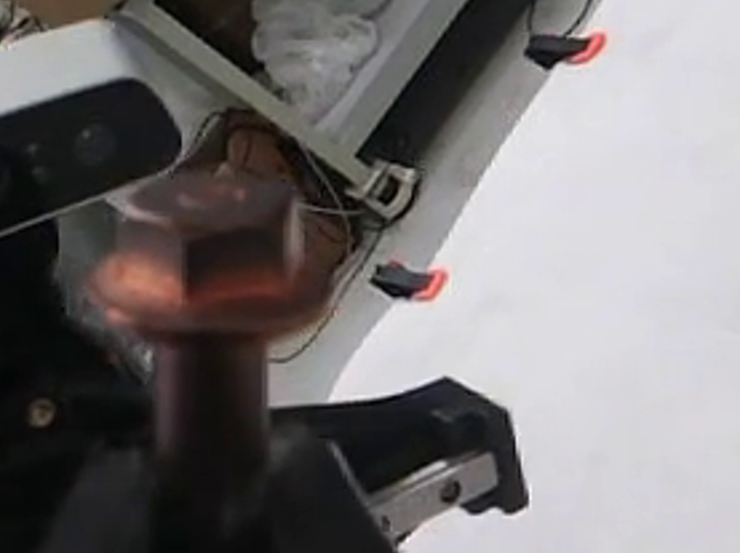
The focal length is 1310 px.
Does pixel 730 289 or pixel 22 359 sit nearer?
pixel 22 359

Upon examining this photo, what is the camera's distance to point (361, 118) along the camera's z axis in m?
2.12

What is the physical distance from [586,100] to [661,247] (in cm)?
13.5

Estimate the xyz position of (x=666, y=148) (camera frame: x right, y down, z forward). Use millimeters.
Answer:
(132, -59, 614)

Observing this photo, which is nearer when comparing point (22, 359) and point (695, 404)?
point (22, 359)

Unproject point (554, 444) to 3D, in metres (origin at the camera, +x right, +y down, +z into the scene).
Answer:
(0.074, 0.068, 0.563)

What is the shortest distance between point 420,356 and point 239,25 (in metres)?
1.73

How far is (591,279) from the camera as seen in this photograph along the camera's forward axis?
60.4 centimetres

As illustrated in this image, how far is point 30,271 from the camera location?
10.90 inches

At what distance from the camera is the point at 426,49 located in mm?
2126

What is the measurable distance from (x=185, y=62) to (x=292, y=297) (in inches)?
80.11

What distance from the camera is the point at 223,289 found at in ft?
0.32

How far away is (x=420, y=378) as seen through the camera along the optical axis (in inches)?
26.25

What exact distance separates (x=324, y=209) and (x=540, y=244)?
5.069 ft

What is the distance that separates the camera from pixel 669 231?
1.910 feet

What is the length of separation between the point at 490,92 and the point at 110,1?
0.61 meters

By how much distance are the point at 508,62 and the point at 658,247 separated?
59.81 inches

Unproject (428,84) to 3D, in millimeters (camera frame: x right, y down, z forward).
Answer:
(100, -326, 2242)

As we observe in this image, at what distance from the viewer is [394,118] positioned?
89.40 inches

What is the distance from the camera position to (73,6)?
2.06 m
